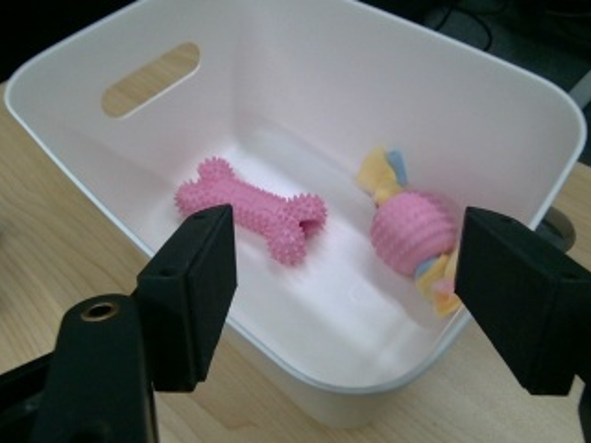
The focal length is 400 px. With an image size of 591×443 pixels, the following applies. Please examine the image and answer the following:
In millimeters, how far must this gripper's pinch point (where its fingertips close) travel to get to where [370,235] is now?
172

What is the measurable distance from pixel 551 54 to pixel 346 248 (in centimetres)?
153.9

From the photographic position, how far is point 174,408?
259 millimetres

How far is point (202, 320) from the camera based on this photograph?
7.7 centimetres

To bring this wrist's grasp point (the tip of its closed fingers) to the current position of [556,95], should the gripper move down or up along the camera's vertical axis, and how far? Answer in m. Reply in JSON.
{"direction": "up", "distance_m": 0.068}

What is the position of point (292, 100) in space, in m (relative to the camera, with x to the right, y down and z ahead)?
(-0.002, -0.100, 0.333)

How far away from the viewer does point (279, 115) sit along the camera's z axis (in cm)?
35.6

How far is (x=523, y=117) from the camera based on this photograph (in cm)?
20.0

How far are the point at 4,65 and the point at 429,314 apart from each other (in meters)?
0.80

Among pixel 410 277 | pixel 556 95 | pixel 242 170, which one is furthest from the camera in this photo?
pixel 242 170

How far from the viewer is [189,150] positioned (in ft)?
1.13

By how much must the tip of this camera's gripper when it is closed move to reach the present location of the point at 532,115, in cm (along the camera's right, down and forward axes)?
(10.6, -6.2, 8.4)

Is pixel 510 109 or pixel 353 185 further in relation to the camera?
pixel 353 185

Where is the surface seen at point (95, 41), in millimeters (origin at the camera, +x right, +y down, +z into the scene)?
(-120, -108, 244)

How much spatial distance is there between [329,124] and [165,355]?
27.1 centimetres

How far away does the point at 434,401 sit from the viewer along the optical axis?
0.806 ft

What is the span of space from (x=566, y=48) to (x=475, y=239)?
5.703 feet

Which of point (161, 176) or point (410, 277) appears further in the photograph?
point (161, 176)

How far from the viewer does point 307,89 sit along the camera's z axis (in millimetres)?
313

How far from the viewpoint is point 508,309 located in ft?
0.26

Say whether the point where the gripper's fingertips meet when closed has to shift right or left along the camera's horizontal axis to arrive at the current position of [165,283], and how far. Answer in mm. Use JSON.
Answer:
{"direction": "left", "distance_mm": 36}

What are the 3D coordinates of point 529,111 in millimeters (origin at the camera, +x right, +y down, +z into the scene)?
(118, -56, 197)

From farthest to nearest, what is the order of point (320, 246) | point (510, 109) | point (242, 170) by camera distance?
1. point (242, 170)
2. point (320, 246)
3. point (510, 109)

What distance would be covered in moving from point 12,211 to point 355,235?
303mm

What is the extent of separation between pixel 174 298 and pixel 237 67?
0.954 ft

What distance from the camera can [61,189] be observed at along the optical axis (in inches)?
14.62

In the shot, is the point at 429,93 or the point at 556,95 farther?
the point at 429,93
